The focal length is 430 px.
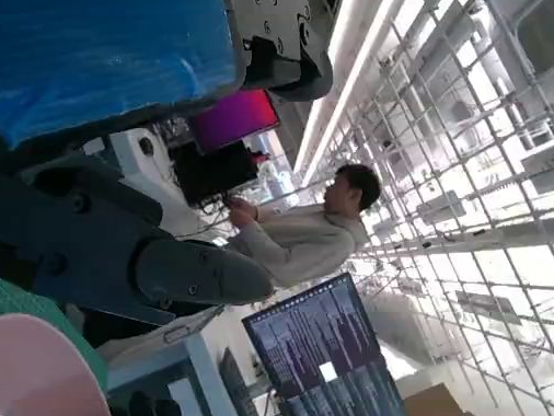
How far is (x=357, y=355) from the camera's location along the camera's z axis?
123.2 cm

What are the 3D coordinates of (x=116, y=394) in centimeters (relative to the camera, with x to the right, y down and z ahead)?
(-45.8, 53.3, 118.7)

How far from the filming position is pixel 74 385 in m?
0.326

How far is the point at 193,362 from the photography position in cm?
109.7

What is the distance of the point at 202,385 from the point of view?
3.541 ft

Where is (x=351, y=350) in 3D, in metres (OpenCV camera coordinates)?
(0.211, 0.405, 1.230)

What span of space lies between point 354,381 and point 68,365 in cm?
105.3

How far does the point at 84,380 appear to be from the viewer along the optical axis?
328mm

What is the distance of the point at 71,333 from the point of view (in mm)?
537

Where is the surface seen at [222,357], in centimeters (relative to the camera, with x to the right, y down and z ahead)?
(-15.3, 41.8, 119.0)

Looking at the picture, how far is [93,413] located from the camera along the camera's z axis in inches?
13.07

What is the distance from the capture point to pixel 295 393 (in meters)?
1.203

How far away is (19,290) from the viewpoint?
1.481 ft
